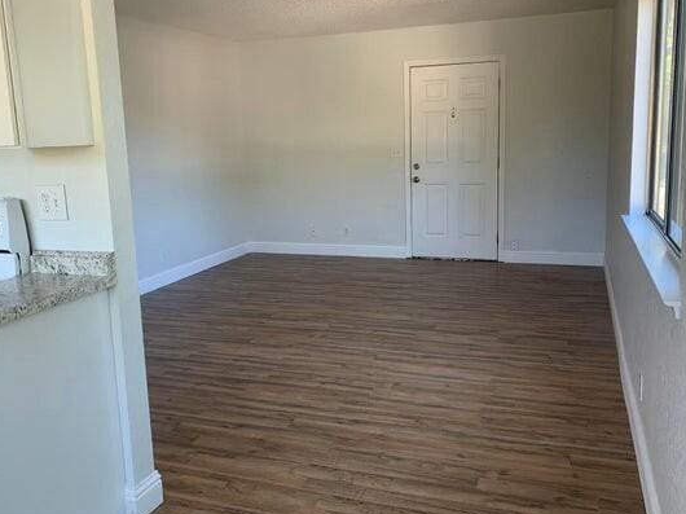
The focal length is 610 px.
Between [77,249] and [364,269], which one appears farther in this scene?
[364,269]

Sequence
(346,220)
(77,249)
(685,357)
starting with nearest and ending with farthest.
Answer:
1. (685,357)
2. (77,249)
3. (346,220)

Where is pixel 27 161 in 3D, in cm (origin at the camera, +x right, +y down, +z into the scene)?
(-109, -33, 209)

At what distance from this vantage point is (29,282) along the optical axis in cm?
201

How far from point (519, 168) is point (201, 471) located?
4655 millimetres

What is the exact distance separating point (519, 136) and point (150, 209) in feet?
12.0

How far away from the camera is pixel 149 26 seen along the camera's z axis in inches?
212

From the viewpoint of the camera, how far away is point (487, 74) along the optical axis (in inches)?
239

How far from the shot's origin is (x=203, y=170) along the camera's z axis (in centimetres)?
637

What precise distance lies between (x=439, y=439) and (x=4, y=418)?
1.74 meters

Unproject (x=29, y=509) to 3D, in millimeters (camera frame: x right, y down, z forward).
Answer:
(-937, 753, 1838)

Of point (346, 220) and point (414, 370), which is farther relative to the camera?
point (346, 220)

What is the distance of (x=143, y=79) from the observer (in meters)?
5.32

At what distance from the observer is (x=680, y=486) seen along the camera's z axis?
1.62 metres

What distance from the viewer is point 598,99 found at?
226 inches

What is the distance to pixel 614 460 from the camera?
249 centimetres

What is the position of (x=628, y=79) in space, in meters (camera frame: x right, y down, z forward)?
(1.73, -1.07, 3.63)

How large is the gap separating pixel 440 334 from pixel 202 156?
345 cm

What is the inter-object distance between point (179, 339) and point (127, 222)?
2218mm

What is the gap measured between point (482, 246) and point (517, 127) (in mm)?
1274

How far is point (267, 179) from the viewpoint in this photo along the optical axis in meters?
7.11

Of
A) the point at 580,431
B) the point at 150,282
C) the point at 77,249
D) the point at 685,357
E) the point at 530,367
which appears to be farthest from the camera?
the point at 150,282

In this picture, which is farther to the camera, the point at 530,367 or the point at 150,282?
the point at 150,282
